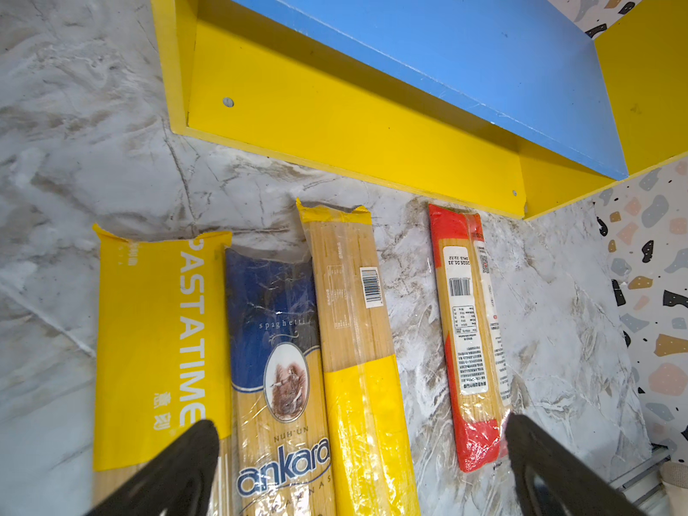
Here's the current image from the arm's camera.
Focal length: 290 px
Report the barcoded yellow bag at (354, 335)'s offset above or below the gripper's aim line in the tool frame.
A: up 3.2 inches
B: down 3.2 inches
B
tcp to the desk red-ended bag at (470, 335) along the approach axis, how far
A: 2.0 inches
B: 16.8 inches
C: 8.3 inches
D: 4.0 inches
C
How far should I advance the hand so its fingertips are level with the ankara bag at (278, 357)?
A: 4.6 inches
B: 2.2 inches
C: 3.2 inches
A
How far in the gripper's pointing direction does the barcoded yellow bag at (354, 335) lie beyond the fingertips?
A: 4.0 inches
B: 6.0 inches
B
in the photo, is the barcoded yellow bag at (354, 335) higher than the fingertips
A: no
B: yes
B
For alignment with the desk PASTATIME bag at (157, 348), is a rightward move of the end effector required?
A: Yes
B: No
B
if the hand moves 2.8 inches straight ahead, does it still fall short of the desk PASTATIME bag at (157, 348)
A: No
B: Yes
B
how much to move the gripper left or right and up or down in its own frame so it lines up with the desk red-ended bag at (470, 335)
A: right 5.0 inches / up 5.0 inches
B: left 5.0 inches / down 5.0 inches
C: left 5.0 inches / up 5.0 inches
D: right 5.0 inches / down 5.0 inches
D
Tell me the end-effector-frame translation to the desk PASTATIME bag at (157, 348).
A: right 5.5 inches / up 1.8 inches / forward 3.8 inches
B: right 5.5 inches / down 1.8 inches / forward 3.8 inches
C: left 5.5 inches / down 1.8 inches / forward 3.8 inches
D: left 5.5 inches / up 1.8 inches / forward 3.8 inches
C
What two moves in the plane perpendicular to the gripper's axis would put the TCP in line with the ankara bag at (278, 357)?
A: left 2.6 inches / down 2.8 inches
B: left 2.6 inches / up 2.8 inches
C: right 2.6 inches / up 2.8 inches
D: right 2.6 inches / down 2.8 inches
A
